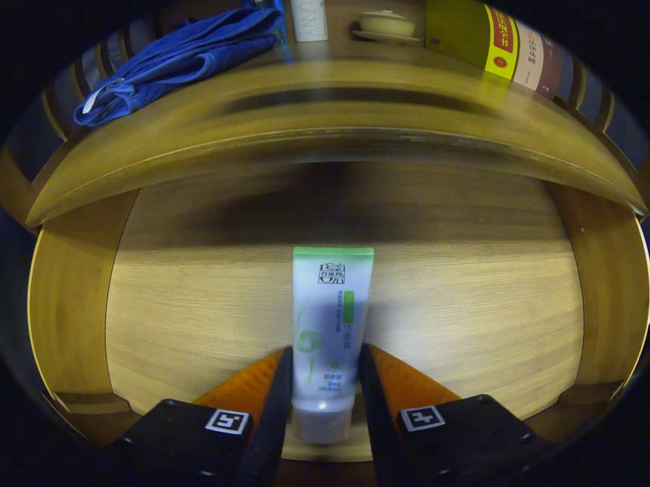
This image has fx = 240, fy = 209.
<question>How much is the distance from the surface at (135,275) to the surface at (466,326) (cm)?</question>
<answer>It's about 27.2 centimeters.</answer>
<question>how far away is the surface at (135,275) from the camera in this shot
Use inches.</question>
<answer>Maybe 6.6 inches.</answer>
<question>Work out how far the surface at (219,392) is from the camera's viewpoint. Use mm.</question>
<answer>The depth is 79 millimeters.</answer>
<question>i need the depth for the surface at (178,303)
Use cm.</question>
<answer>Close to 15.4 centimeters.</answer>
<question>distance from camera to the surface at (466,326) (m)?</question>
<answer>The camera is 0.132 meters from the surface at (466,326).</answer>
